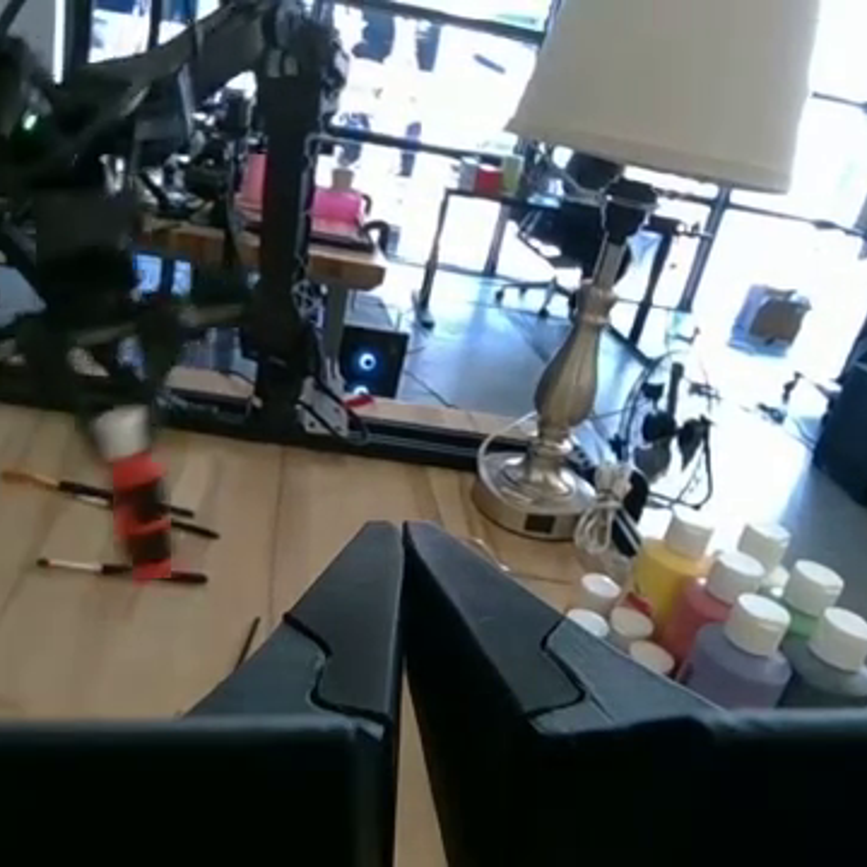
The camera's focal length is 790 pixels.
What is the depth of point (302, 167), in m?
0.735
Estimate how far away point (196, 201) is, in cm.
183.8
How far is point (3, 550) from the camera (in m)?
0.615
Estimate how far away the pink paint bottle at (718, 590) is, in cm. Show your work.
Physical size ≈ 7.7 cm
Edges: (663, 646), (753, 556)
Size in the image = √((753 - 663)² + (646 - 556)²) = 127 px
Depth = focal length · physical size / size in the image = 790 · 7.7 / 127 = 47.9 cm
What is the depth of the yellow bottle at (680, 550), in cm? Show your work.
Physical size ≈ 6.6 cm
Edges: (642, 599), (705, 520)
Size in the image = √((705 - 642)² + (599 - 520)²) = 101 px
Depth = focal length · physical size / size in the image = 790 · 6.6 / 101 = 51.6 cm
